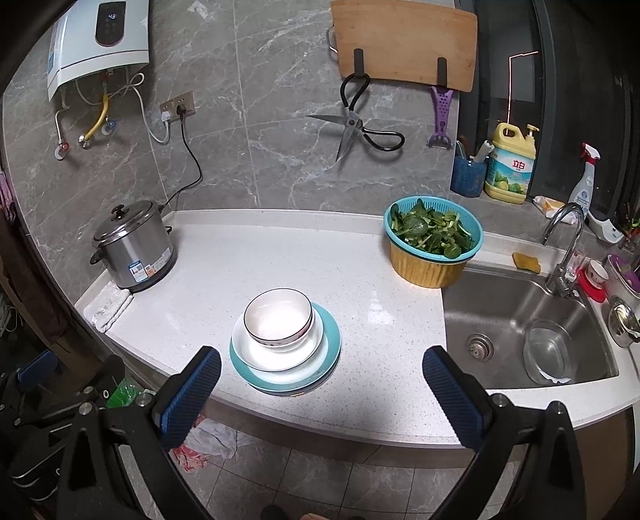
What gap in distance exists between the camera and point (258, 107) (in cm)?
58.0

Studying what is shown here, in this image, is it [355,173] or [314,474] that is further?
[314,474]

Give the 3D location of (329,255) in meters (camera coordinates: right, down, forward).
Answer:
(0.029, -0.058, 0.695)

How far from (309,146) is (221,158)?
1.019 feet

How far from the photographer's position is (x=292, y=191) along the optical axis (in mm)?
755

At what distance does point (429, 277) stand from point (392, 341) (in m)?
0.18

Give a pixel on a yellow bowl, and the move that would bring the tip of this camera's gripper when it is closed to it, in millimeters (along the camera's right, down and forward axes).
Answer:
(425, 271), offset (243, -47, 400)

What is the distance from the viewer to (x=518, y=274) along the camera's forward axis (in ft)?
1.99

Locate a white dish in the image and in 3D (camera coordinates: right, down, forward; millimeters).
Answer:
[276,358], at (-69, 133, 379)

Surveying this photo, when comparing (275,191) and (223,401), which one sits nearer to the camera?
(223,401)

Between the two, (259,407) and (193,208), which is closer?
(259,407)

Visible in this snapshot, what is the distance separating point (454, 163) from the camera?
1.855 feet

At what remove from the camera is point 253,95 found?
0.55m

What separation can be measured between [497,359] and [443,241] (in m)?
0.48

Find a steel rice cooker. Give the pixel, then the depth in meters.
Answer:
[134,246], 0.540 meters

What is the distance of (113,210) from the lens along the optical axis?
53.1cm

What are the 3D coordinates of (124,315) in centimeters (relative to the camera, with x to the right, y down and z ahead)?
(-58.4, 11.6, 56.3)

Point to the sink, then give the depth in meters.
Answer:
(520, 312), 0.666 meters

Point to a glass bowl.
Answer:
[548,354]

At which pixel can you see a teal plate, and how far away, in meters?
(330,352), 0.416 meters

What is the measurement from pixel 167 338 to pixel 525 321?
3.726 ft

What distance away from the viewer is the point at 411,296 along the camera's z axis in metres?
0.56

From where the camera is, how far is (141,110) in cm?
59.5
